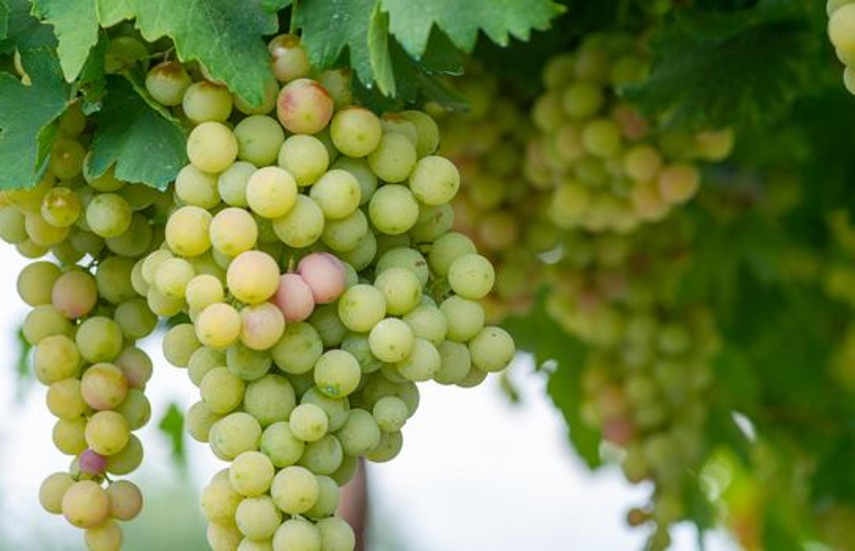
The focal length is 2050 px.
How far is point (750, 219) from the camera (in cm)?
110.3
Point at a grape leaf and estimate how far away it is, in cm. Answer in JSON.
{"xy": [559, 373], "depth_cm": 111.5}
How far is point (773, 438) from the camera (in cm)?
114.4
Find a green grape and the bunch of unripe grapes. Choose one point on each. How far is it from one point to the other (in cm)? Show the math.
Green grape: pixel (301, 224), depth ~ 66.3 cm
Bunch of unripe grapes: pixel (498, 189), depth ~ 95.1 cm
Offset in the image plane ~ 7.7 cm
Depth offset = 95.1 - 66.3 = 28.8 cm
Straight-line distance = sqrt(offset in the image plane**2 + depth offset**2) = sqrt(7.7**2 + 28.8**2) = 29.8 cm
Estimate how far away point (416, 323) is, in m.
0.670
